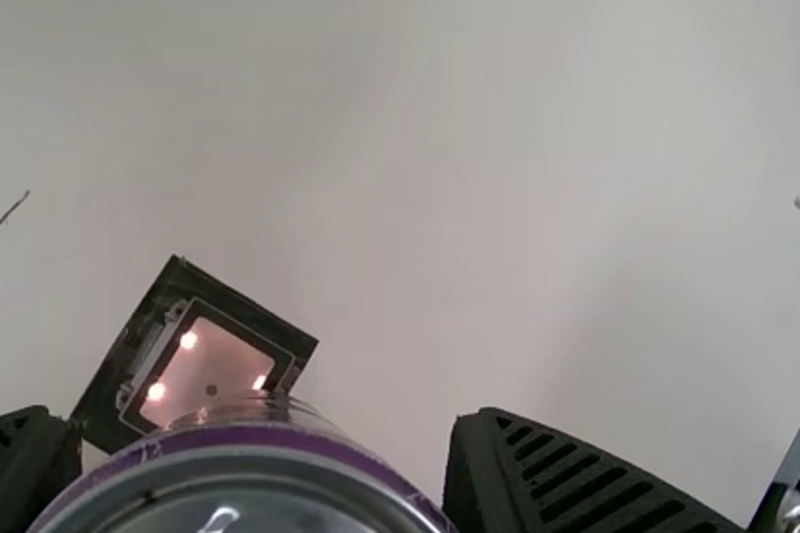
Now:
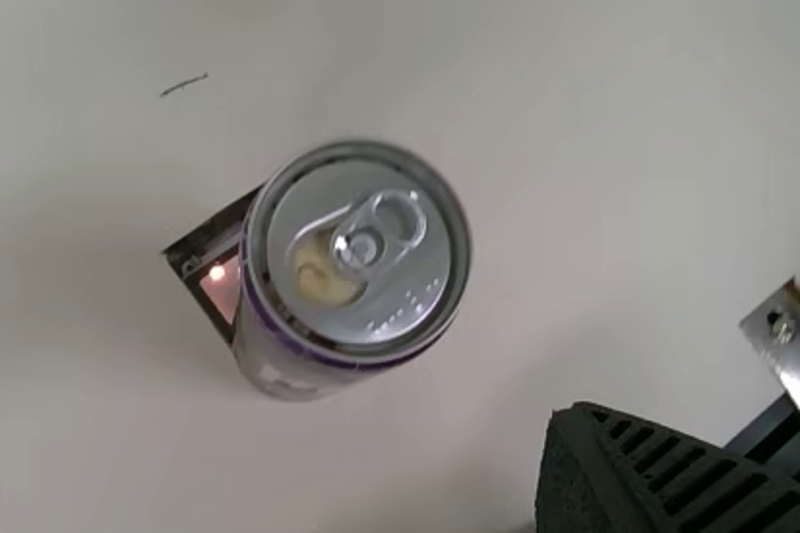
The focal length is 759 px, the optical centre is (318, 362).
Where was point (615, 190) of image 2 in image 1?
[576, 105]
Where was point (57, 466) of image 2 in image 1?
out of view
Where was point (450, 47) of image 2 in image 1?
[302, 19]
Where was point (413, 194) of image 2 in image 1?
moved
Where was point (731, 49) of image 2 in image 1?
out of view
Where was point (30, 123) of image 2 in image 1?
out of view
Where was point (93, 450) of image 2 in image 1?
out of view
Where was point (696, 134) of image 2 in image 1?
out of view
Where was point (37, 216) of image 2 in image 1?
out of view
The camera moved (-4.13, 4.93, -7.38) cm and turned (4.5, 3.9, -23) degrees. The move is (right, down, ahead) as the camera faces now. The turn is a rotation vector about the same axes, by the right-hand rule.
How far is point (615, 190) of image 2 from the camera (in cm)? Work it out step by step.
Same point in image 1: (576, 105)
Lens distortion: small
Without the rotation = (576, 105) rotated by (-4.5, -3.9, 23) degrees = (581, 279)
Disparity in y = 279 − 190 = 89 px
Pixels from centre = 279 − 362 = -83 px
Depth = (focal length × move down − pixels from centre × move ahead) / disparity = (759 × 4.93 − (-83) × (-7.38)) / 89 = (3741.87 − 612.54) / 89 = 3129.33 / 89 = 35.2 cm
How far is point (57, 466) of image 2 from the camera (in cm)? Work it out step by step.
Same point in image 1: out of view, so can't triangulate
Estimated depth ≈ 30.9 cm
